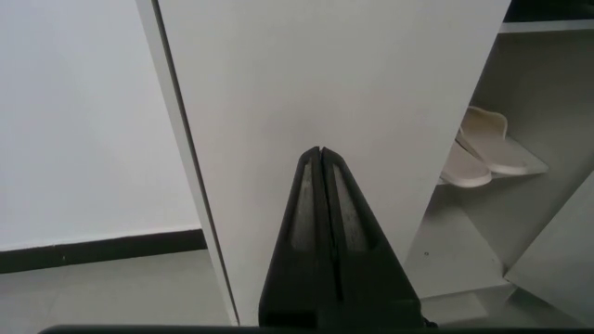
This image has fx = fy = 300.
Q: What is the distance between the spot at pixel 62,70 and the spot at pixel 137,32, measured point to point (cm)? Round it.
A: It comes to 14 cm.
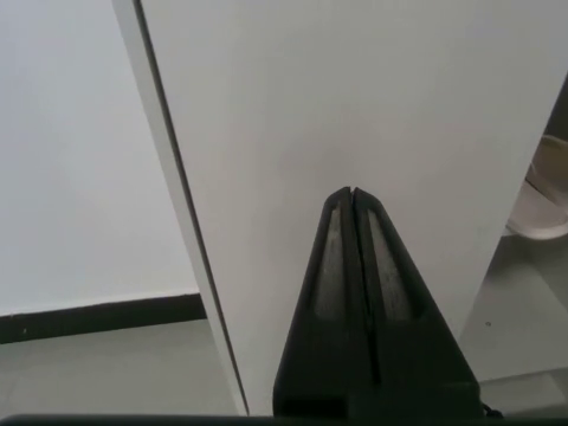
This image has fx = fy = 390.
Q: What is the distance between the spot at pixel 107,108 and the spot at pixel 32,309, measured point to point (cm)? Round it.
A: It comes to 44 cm.
